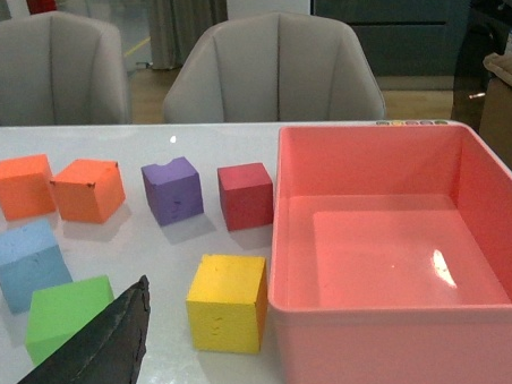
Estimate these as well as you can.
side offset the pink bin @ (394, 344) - 7 cm to the right
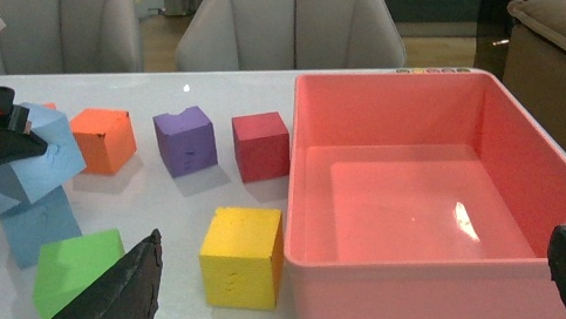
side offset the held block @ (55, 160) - 23 cm to the left
